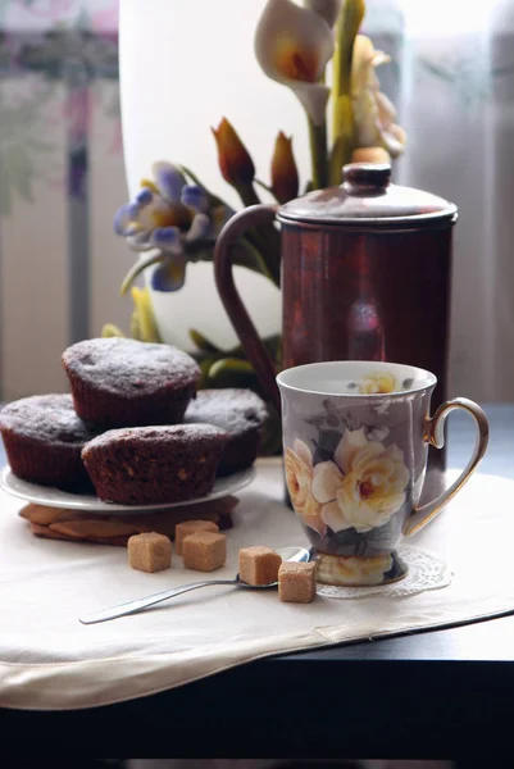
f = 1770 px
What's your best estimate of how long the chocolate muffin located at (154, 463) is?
2.9 in

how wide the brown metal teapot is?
5.2 in

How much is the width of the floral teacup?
4.5 in

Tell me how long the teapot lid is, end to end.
3.8 in

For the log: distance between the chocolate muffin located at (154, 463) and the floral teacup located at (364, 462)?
5.1 in

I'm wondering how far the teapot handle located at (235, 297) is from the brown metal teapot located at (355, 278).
3.7 in

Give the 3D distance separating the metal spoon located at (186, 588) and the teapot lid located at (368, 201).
9.6 in

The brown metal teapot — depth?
39.0 in

